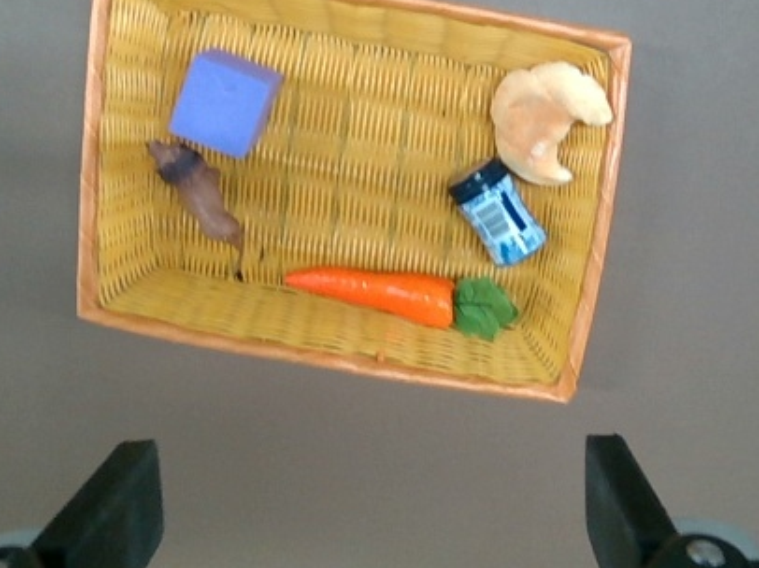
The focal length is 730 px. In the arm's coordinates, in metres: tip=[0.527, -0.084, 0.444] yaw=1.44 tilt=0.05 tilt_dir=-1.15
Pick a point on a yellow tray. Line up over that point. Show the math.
Yellow tray: at (378, 116)
Where the gripper would land: (426, 183)
Gap right in the picture ≈ -0.037 m
Gap up in the picture ≈ 0.054 m
Picture right, in the arm's axes = (cos(yaw), sin(yaw)) = (cos(1.44), sin(1.44)) = (0.130, 0.991)
Picture up, in the arm's axes = (-sin(yaw), cos(yaw)) = (-0.991, 0.130)
Move = gap right × picture right + gap up × picture up = -0.037 × (0.130, 0.991) + 0.054 × (-0.991, 0.130) = (-0.058, -0.030) m
Goal = tip + move = (0.527, -0.084) + (-0.058, -0.030) = (0.469, -0.114) m
Distance to move = √((-0.058)² + (-0.030)²) = 0.065 m
Lined up before moving (within 0.02 m)? 0.065 ≥ 0.02, so no
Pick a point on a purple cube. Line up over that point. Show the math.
Purple cube: at (225, 98)
Where the gripper would land: (426, 183)
Gap right in the picture ≈ -0.142 m
Gap up in the picture ≈ 0.072 m
Picture right, in the arm's axes = (cos(yaw), sin(yaw)) = (cos(1.44), sin(1.44)) = (0.130, 0.991)
Picture up, in the arm's axes = (-sin(yaw), cos(yaw)) = (-0.991, 0.130)
Move = gap right × picture right + gap up × picture up = -0.142 × (0.130, 0.991) + 0.072 × (-0.991, 0.130) = (-0.090, -0.131) m
Goal = tip + move = (0.527, -0.084) + (-0.090, -0.131) = (0.437, -0.215) m
Distance to move = √((-0.090)² + (-0.131)²) = 0.159 m
Lined up before moving (within 0.02 m)? 0.159 ≥ 0.02, so no
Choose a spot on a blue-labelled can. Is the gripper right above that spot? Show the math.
Blue-labelled can: at (486, 198)
Where the gripper would land: (426, 183)
Gap right in the picture ≈ 0.047 m
Gap up in the picture ≈ -0.008 m
Picture right, in the arm's axes = (cos(yaw), sin(yaw)) = (cos(1.44), sin(1.44)) = (0.130, 0.991)
Picture up, in the arm's axes = (-sin(yaw), cos(yaw)) = (-0.991, 0.130)
Move = gap right × picture right + gap up × picture up = 0.047 × (0.130, 0.991) + (-0.008) × (-0.991, 0.130) = (0.014, 0.046) m
Goal = tip + move = (0.527, -0.084) + (0.014, 0.046) = (0.541, -0.038) m
Distance to move = √(0.014² + 0.046²) = 0.048 m
Lined up (within 0.02 m)? 0.048 ≥ 0.02, so no
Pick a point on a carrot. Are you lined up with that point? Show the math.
Carrot: at (421, 298)
Where the gripper would land: (426, 183)
Gap right in the picture ≈ -0.004 m
Gap up in the picture ≈ -0.086 m
Picture right, in the arm's axes = (cos(yaw), sin(yaw)) = (cos(1.44), sin(1.44)) = (0.130, 0.991)
Picture up, in the arm's axes = (-sin(yaw), cos(yaw)) = (-0.991, 0.130)
Move = gap right × picture right + gap up × picture up = -0.004 × (0.130, 0.991) + (-0.086) × (-0.991, 0.130) = (0.085, -0.015) m
Goal = tip + move = (0.527, -0.084) + (0.085, -0.015) = (0.612, -0.099) m
Distance to move = √(0.085² + (-0.015)²) = 0.086 m
Lined up (within 0.02 m)? 0.086 ≥ 0.02, so no
